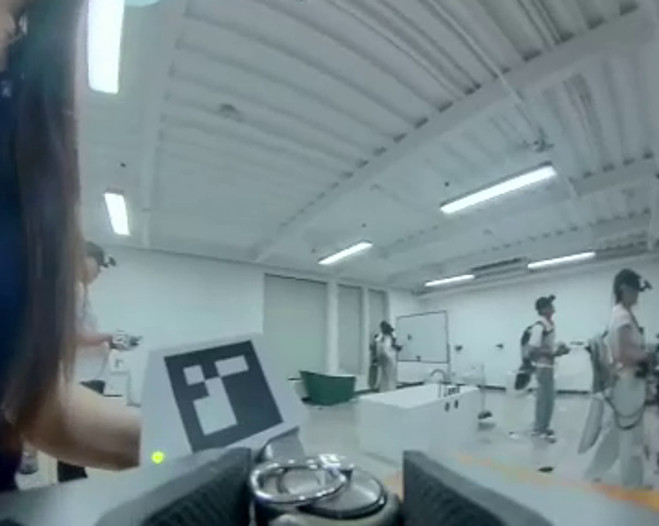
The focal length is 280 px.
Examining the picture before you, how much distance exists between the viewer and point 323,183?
3053mm

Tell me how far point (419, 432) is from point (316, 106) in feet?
9.95

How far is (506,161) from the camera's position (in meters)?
2.52

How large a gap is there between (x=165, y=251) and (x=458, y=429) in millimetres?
4955

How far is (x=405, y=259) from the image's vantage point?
4830 mm

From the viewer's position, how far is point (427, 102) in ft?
6.45

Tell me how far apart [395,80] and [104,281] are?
4.52 metres

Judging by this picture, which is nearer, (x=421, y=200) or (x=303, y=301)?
(x=421, y=200)

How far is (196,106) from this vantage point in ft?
6.24

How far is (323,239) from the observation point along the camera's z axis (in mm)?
4471

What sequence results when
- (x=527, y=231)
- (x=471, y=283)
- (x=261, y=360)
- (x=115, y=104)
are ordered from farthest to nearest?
1. (x=471, y=283)
2. (x=527, y=231)
3. (x=115, y=104)
4. (x=261, y=360)

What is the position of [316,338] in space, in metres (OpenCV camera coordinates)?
(-0.233, 1.354, 4.862)

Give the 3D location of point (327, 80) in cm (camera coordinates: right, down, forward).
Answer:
(-1.1, -125.8, 180.2)

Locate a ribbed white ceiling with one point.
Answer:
(473, 41)

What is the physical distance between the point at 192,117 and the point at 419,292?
446.8cm

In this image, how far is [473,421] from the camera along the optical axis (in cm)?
283.3

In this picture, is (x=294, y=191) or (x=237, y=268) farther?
(x=237, y=268)

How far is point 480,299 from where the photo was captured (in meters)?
4.70
